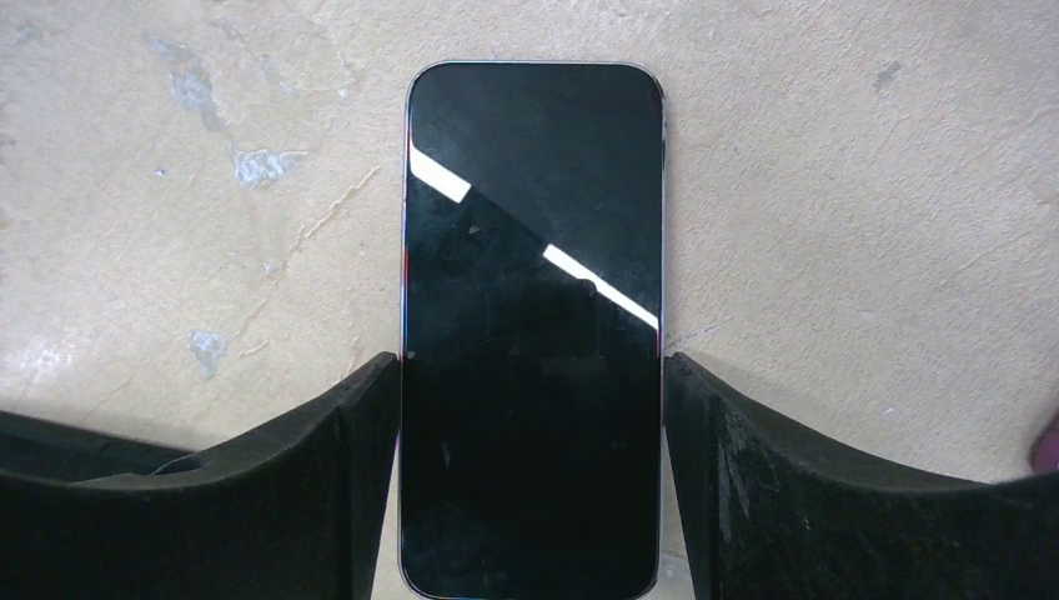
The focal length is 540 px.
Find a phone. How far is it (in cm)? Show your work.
Position in the image: (531, 471)
Endpoints: (404, 328), (664, 334)
Size in the image = sqrt((664 - 404)**2 + (334 - 328)**2) = 260 px
Actual size ~ 7.1 cm
Distance = focal length * actual size / size in the image = 540 * 7.1 / 260 = 14.7 cm
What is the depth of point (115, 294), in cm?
20.2
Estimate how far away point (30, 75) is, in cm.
19.8
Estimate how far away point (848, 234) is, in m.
0.147
